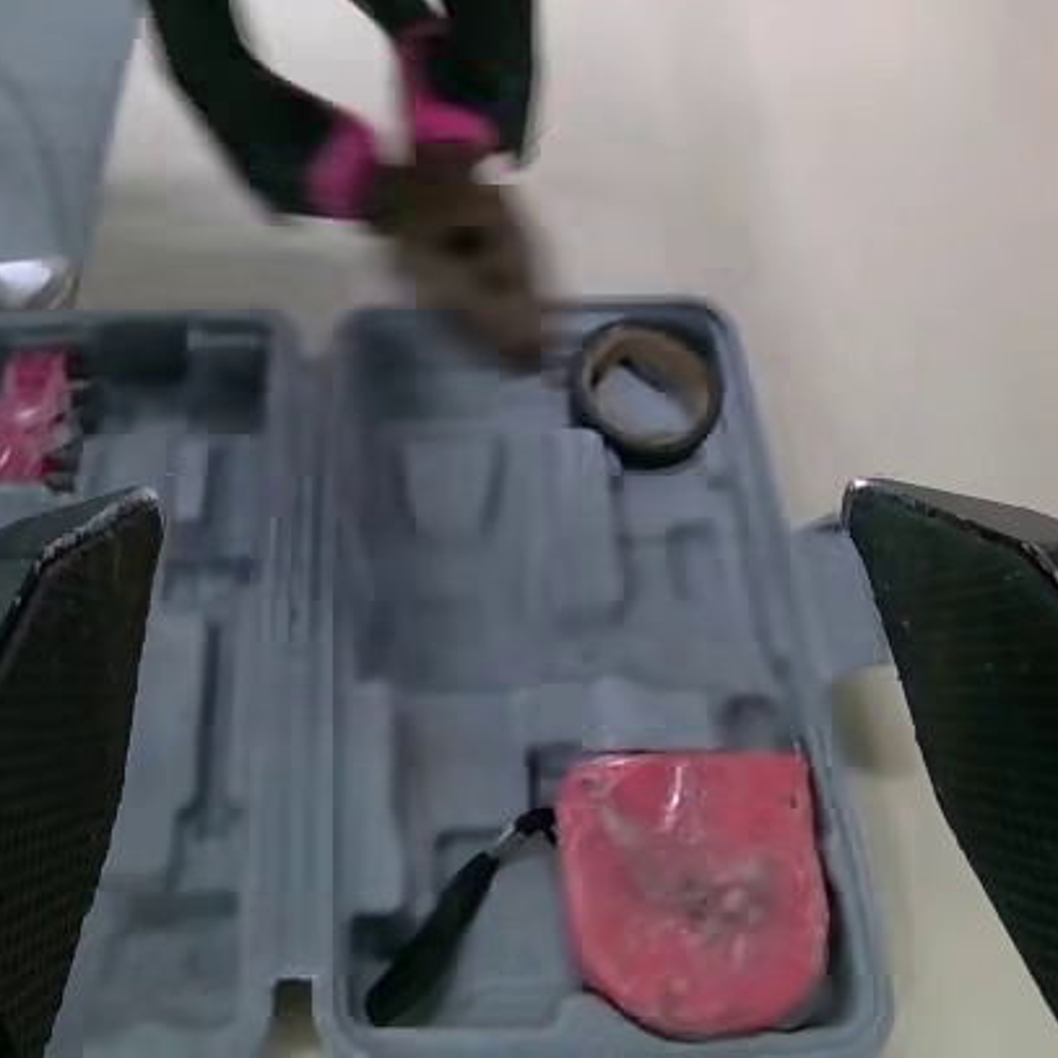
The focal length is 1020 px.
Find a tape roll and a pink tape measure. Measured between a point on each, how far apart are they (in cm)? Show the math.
Tape roll: pixel (651, 391), depth ~ 29.9 cm
Pink tape measure: pixel (690, 887), depth ~ 21.8 cm
Gap in the image plane ~ 11.1 cm
Depth gap = 29.9 - 21.8 = 8.1 cm
Total distance = sqrt(gap in the image plane**2 + depth gap**2) = sqrt(11.1**2 + 8.1**2) = 13.7 cm
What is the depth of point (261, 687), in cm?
24.4
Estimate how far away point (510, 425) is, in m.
0.30
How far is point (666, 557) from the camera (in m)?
0.27
